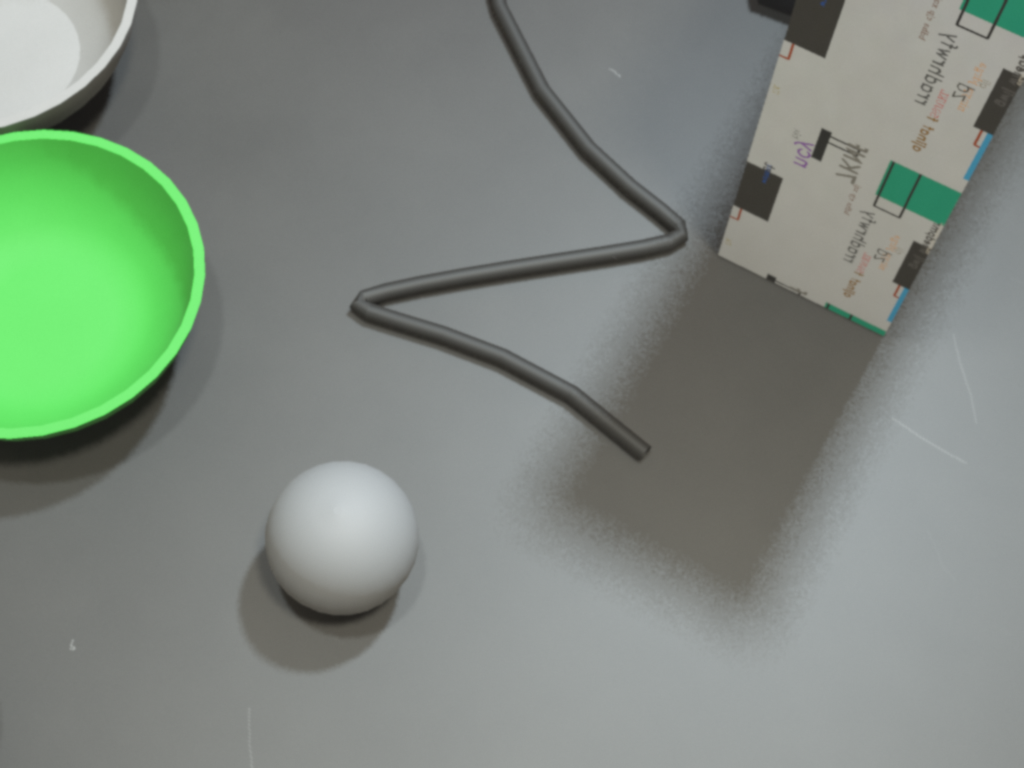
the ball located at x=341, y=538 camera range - 16.6 inches.
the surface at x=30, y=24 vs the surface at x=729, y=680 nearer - The surface at x=729, y=680.
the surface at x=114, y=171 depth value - 19.2 inches.
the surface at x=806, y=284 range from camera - 19.6 inches.
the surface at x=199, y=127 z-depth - 20.6 inches.
